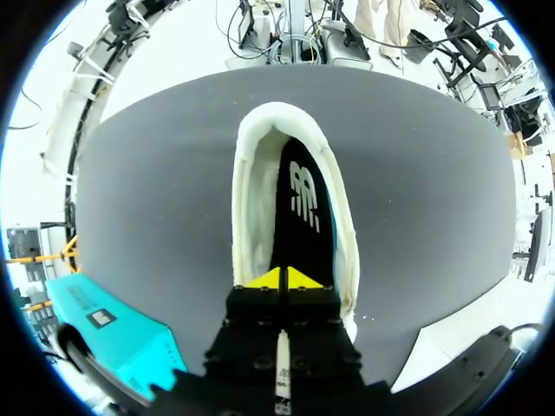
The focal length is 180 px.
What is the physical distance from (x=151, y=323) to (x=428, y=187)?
18.60 inches

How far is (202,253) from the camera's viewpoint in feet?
0.679

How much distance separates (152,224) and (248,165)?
0.199 metres

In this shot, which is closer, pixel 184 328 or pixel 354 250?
pixel 354 250

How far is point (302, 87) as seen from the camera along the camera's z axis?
207 mm

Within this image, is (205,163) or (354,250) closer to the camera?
(354,250)

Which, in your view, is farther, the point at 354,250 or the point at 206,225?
the point at 206,225

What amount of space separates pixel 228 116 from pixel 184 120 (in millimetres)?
73

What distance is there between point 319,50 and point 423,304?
44.31 inches

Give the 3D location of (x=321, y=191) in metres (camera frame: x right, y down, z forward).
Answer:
(0.031, -0.009, 0.140)

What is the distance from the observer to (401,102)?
194 mm

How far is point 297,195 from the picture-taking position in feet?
0.498

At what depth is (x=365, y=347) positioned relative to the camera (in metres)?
0.182

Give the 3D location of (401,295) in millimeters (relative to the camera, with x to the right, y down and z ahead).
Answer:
(161, 122, 183)

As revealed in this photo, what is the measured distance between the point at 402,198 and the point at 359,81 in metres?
0.173

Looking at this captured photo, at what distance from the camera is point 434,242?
18.2 cm

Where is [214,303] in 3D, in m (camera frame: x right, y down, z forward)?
(-0.088, 0.131, 0.203)

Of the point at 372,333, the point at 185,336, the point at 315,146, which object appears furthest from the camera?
the point at 185,336

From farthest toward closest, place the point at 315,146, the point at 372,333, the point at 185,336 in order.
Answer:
the point at 185,336
the point at 372,333
the point at 315,146

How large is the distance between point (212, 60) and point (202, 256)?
145.5cm

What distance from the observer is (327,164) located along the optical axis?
10.6 cm

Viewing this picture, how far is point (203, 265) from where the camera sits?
0.206 metres

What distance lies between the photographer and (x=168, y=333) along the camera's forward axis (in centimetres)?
19.9
